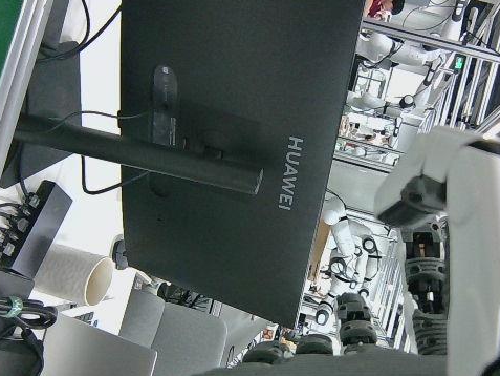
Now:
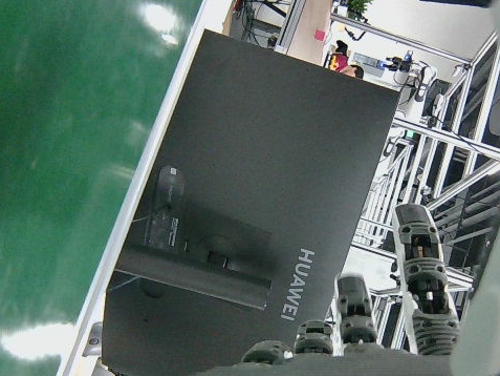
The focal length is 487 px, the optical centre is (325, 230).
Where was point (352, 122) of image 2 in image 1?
[327, 1]
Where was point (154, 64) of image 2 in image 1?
out of view
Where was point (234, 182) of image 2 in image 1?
[222, 76]
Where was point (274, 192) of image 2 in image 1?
[259, 83]
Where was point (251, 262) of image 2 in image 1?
[245, 155]
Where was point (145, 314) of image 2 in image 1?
[159, 215]
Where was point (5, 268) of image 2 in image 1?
out of view
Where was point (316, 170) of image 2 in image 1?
[296, 56]
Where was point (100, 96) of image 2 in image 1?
out of view
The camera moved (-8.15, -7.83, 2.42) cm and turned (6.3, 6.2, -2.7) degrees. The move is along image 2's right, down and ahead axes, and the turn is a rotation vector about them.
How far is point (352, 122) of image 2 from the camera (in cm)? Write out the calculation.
In image 1: (327, 1)
Lens distortion: small
Without the rotation = (327, 1) rotated by (-6.3, -6.2, 2.7) degrees = (284, 62)
Shift in x = 284 − 352 = -68 px
Pixels from centre = 284 − 325 = -41 px
Depth = (focal length × move right − pixels from centre × move ahead) ÷ shift = (487 × (-8.15) − (-41) × 2.42) ÷ (-68) = (-3969.05 − (-99.22)) ÷ (-68) = -3869.83 ÷ (-68) = 56.9 cm
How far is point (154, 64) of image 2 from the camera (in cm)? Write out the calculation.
In image 1: out of view, so can't triangulate
Estimated depth ≈ 20.0 cm
